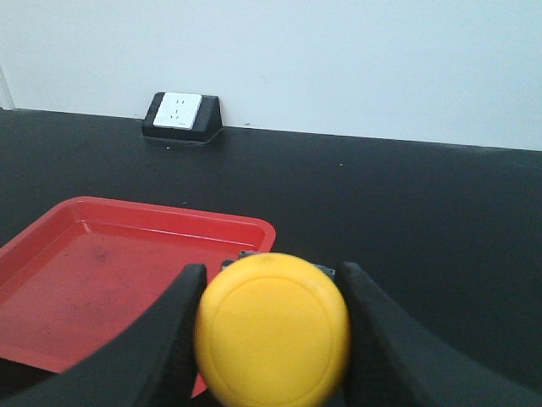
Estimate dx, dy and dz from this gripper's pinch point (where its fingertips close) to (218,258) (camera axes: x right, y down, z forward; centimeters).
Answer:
(-6.6, 5.9, 42.8)

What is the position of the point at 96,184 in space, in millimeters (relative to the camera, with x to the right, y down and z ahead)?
(-298, -10, 728)

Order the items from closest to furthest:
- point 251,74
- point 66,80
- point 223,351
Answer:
point 223,351 < point 251,74 < point 66,80

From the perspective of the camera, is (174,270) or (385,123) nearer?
(174,270)

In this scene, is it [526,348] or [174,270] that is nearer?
[526,348]

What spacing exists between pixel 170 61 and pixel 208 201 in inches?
15.05

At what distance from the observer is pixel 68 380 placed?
0.215 feet

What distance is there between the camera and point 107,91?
0.98 meters

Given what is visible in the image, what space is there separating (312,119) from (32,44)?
0.67 metres

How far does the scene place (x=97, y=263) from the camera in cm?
54.5

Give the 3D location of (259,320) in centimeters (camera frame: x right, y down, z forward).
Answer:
(-0.2, 3.1, 10.1)

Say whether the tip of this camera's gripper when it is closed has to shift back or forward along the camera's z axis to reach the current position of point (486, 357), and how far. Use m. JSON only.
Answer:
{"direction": "forward", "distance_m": 0.291}

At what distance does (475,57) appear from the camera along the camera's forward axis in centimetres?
72.7

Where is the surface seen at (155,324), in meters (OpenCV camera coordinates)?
(-0.023, 0.027, 0.084)

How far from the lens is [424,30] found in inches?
28.62

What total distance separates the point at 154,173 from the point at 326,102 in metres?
0.36

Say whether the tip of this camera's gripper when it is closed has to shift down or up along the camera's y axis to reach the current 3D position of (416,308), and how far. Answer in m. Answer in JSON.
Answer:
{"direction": "down", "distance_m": 0.101}

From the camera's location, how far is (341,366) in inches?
4.07

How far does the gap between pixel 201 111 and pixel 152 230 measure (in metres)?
0.35

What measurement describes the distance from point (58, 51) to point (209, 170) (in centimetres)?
50.3

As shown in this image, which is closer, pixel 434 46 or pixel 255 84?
pixel 434 46

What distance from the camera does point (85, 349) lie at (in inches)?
17.00

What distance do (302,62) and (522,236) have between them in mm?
481

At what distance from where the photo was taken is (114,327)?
1.488ft

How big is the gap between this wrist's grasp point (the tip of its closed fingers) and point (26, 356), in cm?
37.2

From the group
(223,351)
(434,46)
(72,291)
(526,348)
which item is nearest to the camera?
(223,351)

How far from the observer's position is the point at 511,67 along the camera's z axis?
2.363 feet
